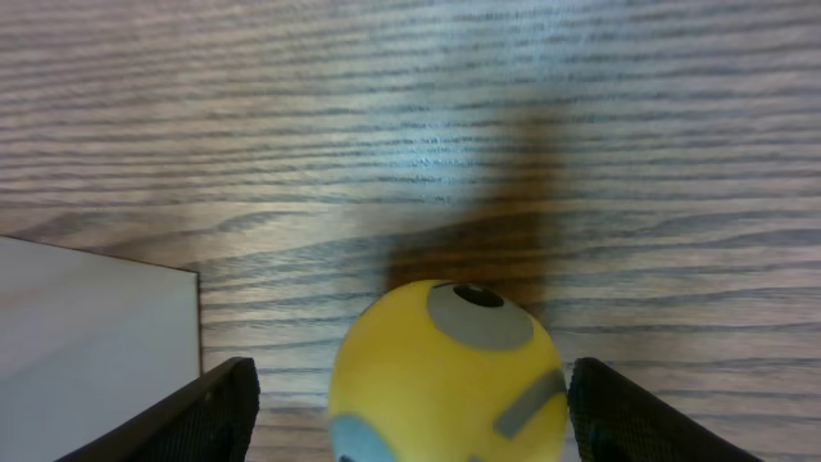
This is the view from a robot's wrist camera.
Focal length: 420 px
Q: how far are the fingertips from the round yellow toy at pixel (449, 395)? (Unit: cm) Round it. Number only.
2

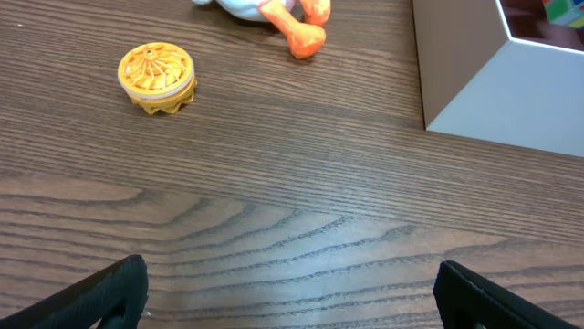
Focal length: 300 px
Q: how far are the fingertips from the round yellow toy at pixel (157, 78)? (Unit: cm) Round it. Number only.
17

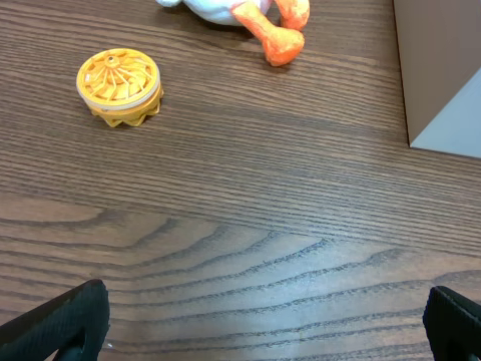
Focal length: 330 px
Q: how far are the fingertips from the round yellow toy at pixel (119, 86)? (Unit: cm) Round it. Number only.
17

